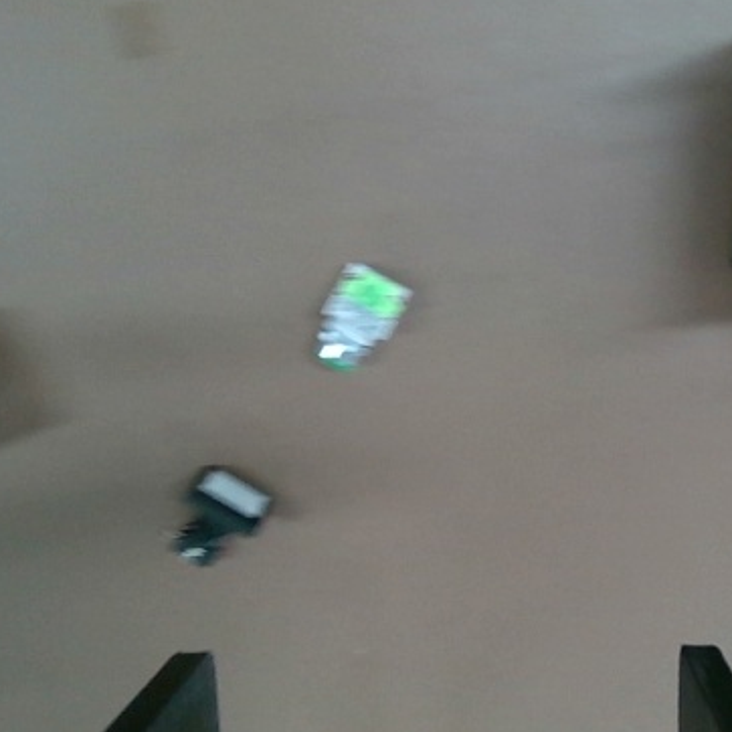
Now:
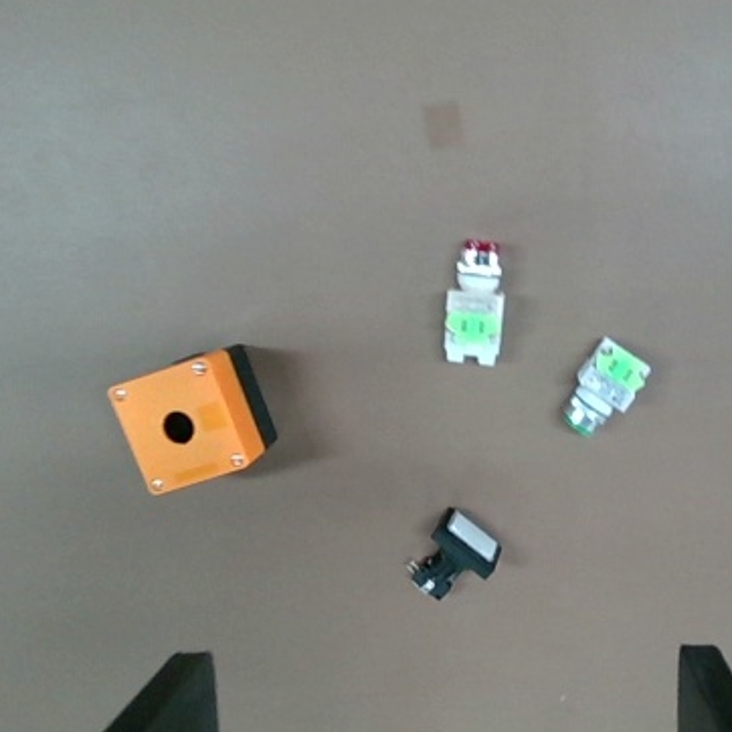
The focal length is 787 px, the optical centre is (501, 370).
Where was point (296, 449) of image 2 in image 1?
[13, 420]
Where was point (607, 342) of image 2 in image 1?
[357, 268]
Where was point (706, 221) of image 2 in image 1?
[450, 127]
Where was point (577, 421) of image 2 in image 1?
[334, 356]
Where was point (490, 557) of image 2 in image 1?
[255, 513]
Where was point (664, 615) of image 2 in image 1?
[454, 551]
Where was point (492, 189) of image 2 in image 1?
[205, 103]
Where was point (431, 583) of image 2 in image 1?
[196, 550]
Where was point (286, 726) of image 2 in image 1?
[52, 729]
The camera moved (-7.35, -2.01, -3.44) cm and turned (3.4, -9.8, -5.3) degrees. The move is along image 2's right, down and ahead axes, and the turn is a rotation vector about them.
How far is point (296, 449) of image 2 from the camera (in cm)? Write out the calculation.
In image 1: (13, 420)
Lens distortion: small
Without the rotation = (13, 420) rotated by (-3.4, 9.8, 5.3) degrees = (177, 425)
Disparity in x = 177 - 296 = -119 px
Pixels from centre = 177 - 501 = -324 px
Depth = (focal length · move right - pixels from centre · move ahead) / disparity = (787 · (-7.35) - (-324) · (-3.44)) / (-119) = (-5784.45 - 1114.56) / (-119) = -6899.01 / (-119) = 58.0 cm
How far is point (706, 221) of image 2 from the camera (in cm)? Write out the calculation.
In image 1: (450, 127)
Lens distortion: small
Without the rotation = (450, 127) rotated by (-3.4, 9.8, 5.3) degrees = (605, 179)
Disparity in x = 605 - 706 = -101 px
Pixels from centre = 605 - 501 = 104 px
Depth = (focal length · move right - pixels from centre · move ahead) / disparity = (787 · (-7.35) - 104 · (-3.44)) / (-101) = (-5784.45 - (-357.76)) / (-101) = -5426.69 / (-101) = 53.7 cm
